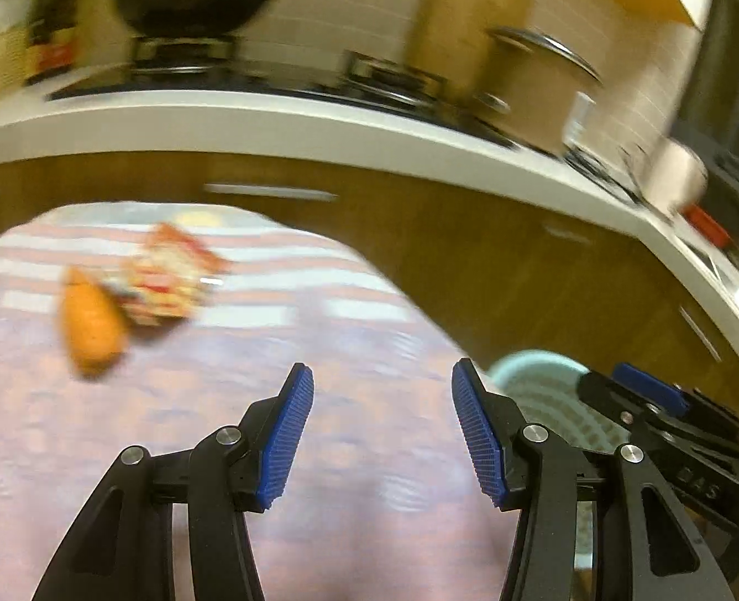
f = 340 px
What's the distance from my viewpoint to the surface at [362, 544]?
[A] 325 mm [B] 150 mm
B
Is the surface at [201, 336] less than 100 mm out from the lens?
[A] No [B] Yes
A
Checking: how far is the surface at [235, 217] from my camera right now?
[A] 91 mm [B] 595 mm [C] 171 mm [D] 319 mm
D
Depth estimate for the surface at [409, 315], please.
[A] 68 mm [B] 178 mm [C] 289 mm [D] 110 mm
C
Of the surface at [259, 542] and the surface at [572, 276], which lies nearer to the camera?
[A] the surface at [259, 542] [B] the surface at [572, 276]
A
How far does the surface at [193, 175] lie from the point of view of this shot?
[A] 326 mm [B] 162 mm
A
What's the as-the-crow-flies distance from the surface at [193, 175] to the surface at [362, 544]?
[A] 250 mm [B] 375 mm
B
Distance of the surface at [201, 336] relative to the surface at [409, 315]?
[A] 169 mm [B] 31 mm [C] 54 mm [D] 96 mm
A
